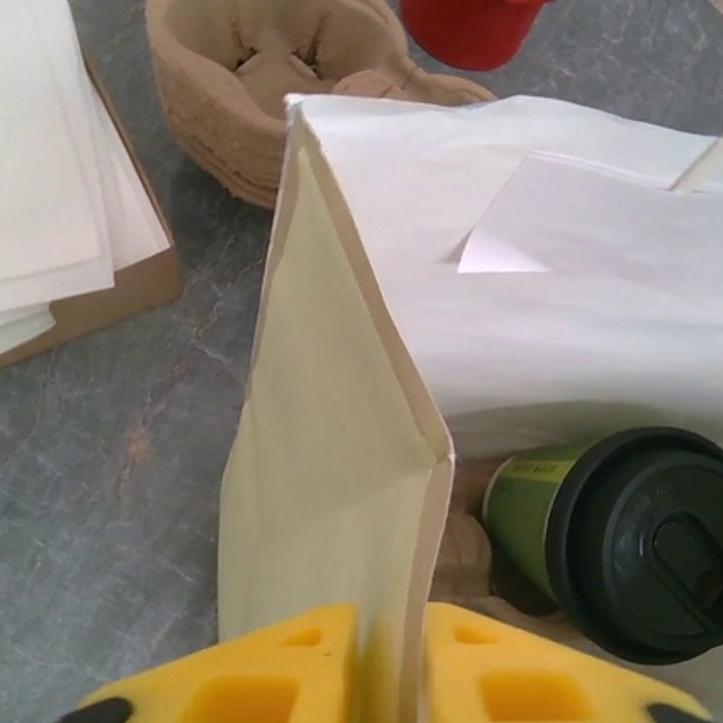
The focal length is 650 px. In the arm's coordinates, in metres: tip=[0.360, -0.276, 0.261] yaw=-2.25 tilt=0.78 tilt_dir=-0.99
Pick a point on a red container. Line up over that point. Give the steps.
Red container: pixel (471, 33)
Spot straight below the gripper: (386, 632)
Offset right in the image ~ 0.121 m
Offset up in the image ~ 0.345 m
Image right, in the arm's axes = (cos(yaw), sin(yaw)) = (cos(-2.25), sin(-2.25)) = (-0.628, -0.778)
Image up, in the arm's axes = (-sin(yaw), cos(yaw)) = (0.778, -0.628)
Move = offset right * image right + offset up * image up = 0.121 * (-0.628, -0.778) + 0.345 * (0.778, -0.628) = (0.192, -0.311) m
Target = tip + move = (0.360, -0.276) + (0.192, -0.311) = (0.552, -0.587) m
Length of the move = sqrt(0.192**2 + (-0.311)**2) = 0.365 m
Lined up before the move (within 0.02 m)? 0.365 >= 0.02, so no
